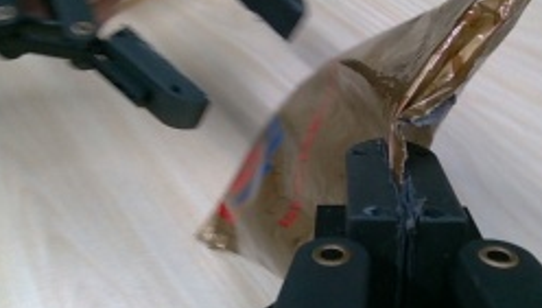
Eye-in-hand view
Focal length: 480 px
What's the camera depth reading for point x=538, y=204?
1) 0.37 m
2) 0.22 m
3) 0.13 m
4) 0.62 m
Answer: 2) 0.22 m
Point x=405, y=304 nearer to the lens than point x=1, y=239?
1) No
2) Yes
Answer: 2) Yes
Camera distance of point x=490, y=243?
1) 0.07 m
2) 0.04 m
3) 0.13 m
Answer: 1) 0.07 m
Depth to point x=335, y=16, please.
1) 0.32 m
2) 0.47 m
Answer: 1) 0.32 m
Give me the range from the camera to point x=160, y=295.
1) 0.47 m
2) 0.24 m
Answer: 2) 0.24 m
